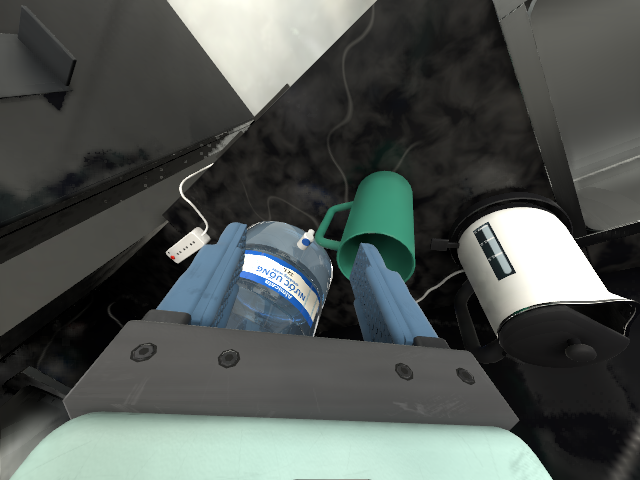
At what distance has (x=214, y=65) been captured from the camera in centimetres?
111.5

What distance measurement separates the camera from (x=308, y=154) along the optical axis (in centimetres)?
46.1

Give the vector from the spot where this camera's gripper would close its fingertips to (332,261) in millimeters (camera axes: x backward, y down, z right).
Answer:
(-454, 46, 43)

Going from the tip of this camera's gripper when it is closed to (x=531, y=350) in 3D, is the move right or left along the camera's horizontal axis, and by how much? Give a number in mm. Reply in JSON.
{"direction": "right", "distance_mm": 273}

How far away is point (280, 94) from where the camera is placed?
44.6 centimetres

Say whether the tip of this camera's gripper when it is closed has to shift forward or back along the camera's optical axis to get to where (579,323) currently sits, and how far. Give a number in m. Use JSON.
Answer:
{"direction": "forward", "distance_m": 0.109}

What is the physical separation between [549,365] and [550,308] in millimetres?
105

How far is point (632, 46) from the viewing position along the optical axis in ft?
1.269

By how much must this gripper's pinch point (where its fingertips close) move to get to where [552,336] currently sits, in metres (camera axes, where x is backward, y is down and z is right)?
(-0.125, 0.102, 0.278)

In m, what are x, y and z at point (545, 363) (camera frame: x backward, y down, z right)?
(-0.309, 0.157, 0.287)

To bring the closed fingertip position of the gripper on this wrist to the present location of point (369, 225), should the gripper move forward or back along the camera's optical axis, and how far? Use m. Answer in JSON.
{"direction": "forward", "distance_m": 0.146}

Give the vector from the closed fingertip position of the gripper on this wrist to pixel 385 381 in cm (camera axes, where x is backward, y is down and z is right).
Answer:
(9.4, 2.6, 2.7)

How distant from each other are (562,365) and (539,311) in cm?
10.3

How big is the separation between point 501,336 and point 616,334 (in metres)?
0.103

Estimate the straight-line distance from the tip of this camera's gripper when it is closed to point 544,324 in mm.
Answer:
303

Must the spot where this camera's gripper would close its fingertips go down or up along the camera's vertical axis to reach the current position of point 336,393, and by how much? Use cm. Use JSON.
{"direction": "down", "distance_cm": 2.5}

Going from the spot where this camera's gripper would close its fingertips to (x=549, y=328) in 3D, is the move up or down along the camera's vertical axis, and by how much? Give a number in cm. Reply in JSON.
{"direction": "down", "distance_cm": 9.2}

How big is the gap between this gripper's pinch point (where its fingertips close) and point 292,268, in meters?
0.320

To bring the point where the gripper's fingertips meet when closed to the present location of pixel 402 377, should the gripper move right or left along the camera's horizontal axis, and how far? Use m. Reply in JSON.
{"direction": "right", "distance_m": 0.032}

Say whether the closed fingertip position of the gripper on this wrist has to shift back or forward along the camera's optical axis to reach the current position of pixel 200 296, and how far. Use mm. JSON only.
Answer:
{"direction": "back", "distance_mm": 70}
